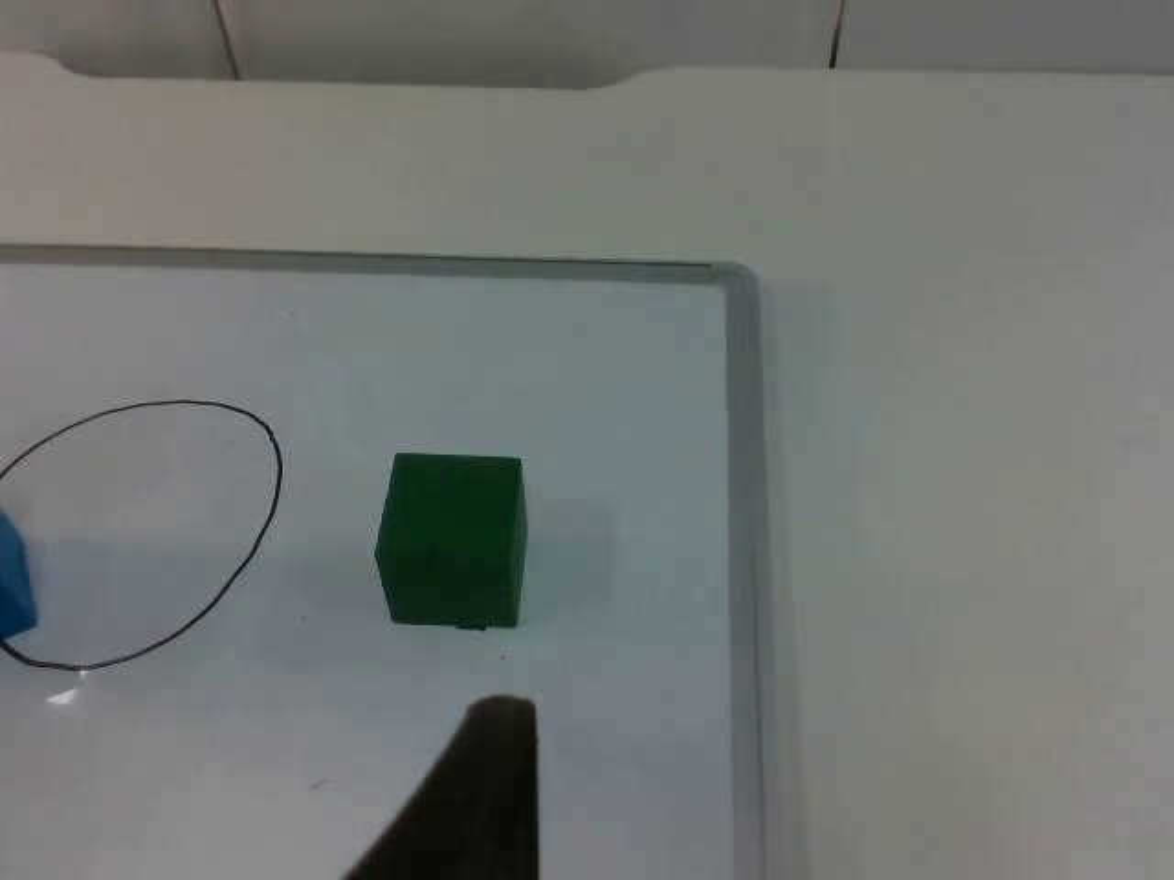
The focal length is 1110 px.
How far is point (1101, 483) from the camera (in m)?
0.480
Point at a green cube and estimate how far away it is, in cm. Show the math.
Location: (450, 549)
Edges: (445, 624), (456, 457)
Apparent span = √((456 - 445)² + (624 - 457)²) = 167 px
Physical span ≈ 6.5 cm
Distance from the camera = focal length · physical span / apparent span = 1110 · 6.5 / 167 = 43.2 cm
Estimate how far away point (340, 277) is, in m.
0.578
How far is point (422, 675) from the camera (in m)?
0.426
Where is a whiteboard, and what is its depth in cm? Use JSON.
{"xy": [254, 750], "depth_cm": 40.8}
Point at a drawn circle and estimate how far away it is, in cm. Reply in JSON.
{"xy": [149, 404], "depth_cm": 52.4}
